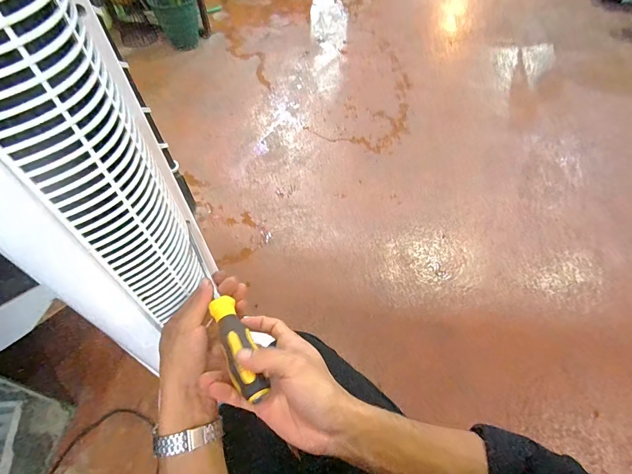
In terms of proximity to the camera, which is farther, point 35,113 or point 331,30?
point 331,30

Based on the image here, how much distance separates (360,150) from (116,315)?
1.159 metres

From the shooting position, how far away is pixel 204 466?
323 millimetres

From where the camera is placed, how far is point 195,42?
1.907 m

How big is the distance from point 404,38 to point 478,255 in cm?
147.2

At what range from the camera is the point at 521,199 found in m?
1.188

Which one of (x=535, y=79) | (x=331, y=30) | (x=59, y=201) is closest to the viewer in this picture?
(x=59, y=201)

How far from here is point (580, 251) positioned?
1082 mm

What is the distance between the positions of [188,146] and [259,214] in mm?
438

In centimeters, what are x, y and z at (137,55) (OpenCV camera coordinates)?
(-93.0, -94.2, 183.8)

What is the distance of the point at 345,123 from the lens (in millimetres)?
1484

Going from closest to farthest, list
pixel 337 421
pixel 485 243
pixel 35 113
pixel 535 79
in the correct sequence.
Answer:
pixel 35 113 → pixel 337 421 → pixel 485 243 → pixel 535 79

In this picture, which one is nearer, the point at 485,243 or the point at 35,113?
the point at 35,113

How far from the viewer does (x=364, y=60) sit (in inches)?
70.72

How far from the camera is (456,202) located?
120.1cm

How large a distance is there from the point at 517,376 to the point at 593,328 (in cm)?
27.6

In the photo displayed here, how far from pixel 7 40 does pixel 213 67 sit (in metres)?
1.785

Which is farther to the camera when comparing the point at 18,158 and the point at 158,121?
the point at 158,121

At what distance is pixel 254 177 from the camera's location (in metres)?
1.315

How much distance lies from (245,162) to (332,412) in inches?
46.67

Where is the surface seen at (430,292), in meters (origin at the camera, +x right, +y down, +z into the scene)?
(0.328, 0.160, 1.014)

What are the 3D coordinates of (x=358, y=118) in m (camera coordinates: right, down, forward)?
(0.182, -0.508, 1.514)

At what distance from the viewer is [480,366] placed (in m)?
0.899
